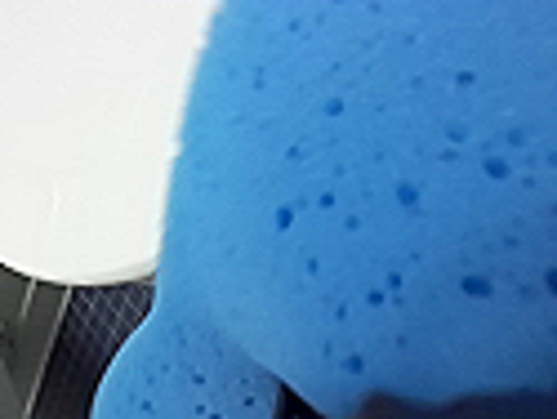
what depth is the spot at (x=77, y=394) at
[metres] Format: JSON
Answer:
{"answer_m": 1.015}
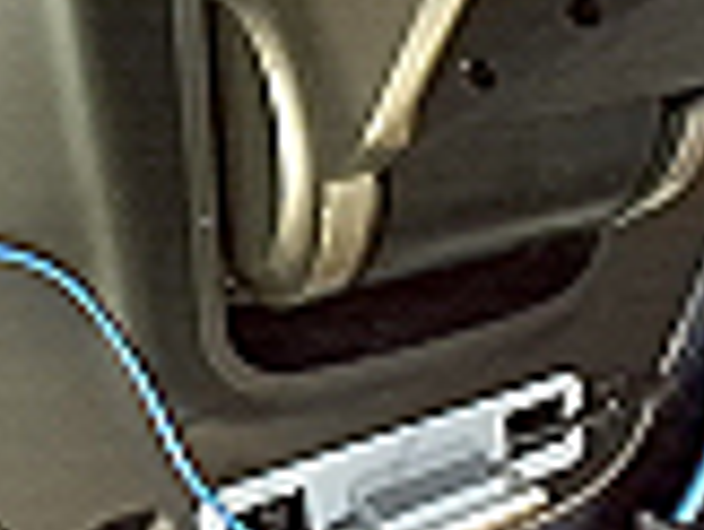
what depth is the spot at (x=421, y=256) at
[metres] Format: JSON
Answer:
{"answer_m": 0.273}
